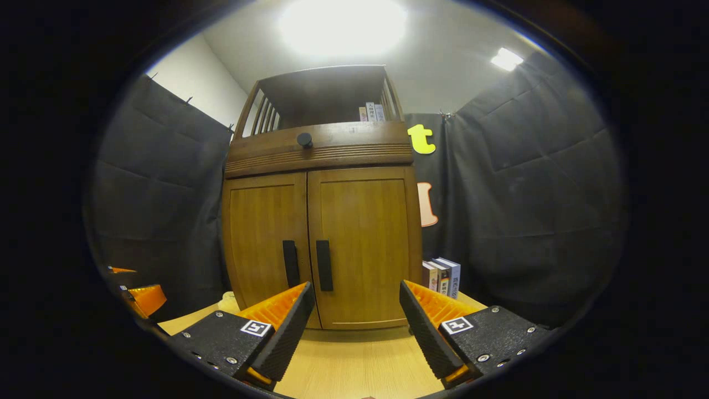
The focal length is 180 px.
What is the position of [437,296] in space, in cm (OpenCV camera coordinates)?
(6.0, 7.7, 10.5)

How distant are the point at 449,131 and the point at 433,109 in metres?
0.379

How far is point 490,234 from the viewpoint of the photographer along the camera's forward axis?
0.737 metres

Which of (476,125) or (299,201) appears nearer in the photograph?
(299,201)

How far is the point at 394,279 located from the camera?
0.430m

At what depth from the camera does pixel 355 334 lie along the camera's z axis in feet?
1.387

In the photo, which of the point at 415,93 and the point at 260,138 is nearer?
the point at 260,138

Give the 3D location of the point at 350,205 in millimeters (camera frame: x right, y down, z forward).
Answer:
(-12, 6, 453)

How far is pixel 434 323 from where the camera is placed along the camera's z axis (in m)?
0.075

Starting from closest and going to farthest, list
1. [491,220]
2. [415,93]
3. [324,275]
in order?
1. [324,275]
2. [491,220]
3. [415,93]

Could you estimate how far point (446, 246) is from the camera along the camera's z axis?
3.589 ft

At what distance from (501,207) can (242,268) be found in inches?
44.78

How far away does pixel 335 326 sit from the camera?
0.420 meters

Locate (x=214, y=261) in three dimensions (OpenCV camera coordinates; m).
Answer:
(-0.893, 0.415, 0.799)

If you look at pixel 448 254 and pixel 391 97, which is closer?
pixel 391 97

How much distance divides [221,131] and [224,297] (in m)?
1.242

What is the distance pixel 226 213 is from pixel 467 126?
4.663 ft

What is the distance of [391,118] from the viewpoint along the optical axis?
0.588m

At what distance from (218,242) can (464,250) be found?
5.160 ft

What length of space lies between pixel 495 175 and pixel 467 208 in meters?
0.301

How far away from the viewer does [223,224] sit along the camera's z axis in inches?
17.46

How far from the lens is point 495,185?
73.4 centimetres

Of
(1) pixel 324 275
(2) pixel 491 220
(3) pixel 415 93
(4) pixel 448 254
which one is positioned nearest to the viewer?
(1) pixel 324 275
